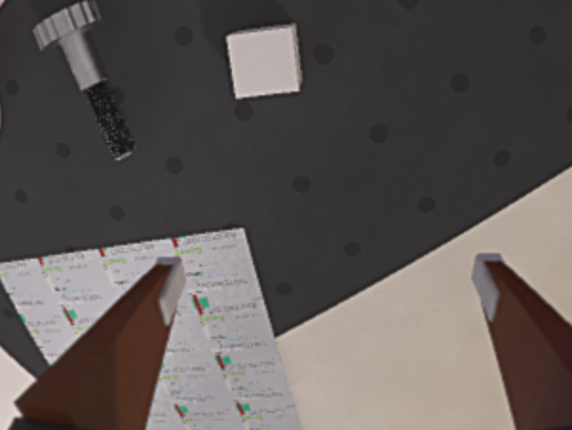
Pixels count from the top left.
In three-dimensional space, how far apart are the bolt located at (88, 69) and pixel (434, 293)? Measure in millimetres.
252 mm
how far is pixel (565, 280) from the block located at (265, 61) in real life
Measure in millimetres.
251 mm
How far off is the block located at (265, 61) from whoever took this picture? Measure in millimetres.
207 mm
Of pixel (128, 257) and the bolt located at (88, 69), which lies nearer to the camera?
the bolt located at (88, 69)
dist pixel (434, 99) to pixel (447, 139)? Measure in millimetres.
25 mm
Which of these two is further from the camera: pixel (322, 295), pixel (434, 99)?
pixel (322, 295)
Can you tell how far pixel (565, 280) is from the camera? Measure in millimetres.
284 mm
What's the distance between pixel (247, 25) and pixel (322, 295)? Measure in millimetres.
175 mm
